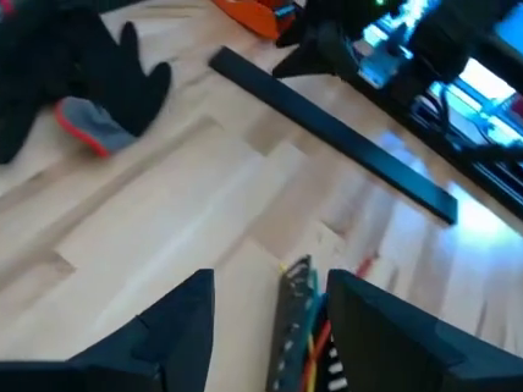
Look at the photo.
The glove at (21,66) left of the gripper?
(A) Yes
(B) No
A
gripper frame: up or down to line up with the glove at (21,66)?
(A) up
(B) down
A
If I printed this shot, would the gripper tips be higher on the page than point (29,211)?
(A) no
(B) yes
A
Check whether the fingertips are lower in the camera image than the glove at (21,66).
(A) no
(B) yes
B
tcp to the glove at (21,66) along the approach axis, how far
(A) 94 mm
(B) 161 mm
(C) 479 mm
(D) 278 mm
D
